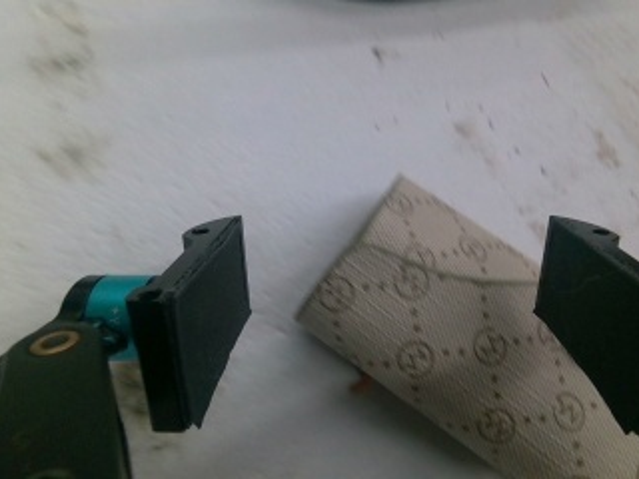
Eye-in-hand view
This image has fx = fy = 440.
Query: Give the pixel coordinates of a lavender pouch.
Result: No lavender pouch in view.
Query: Check which of the surface at (196, 148) and the surface at (548, 294) is farther from the camera.
Result: The surface at (196, 148).
Query: Find a beige patterned pouch and give the pixel.
Result: (452, 340)
Query: Under 7 centimetres from the camera, the surface at (32, 406)? (yes/no)
Result: Yes.
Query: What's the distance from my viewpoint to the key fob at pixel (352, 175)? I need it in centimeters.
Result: No key fob in view.
